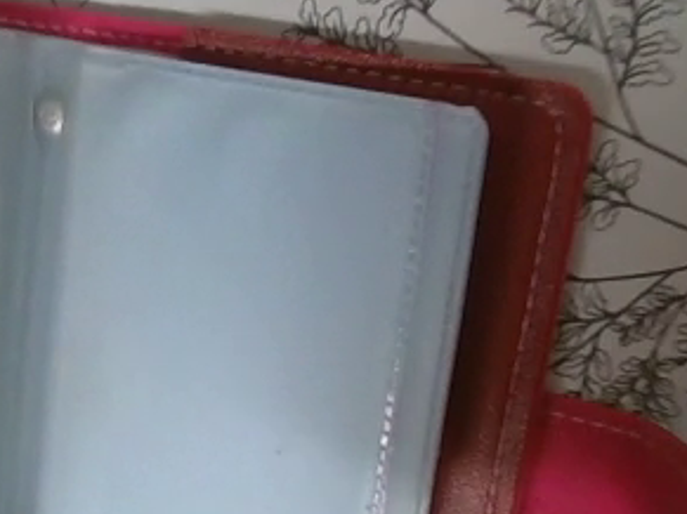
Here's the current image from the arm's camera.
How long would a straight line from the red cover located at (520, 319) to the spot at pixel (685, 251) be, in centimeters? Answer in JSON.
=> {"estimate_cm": 2.3}
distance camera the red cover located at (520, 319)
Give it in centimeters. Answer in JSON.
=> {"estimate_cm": 12.3}
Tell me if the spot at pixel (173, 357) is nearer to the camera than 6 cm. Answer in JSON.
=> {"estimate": false}
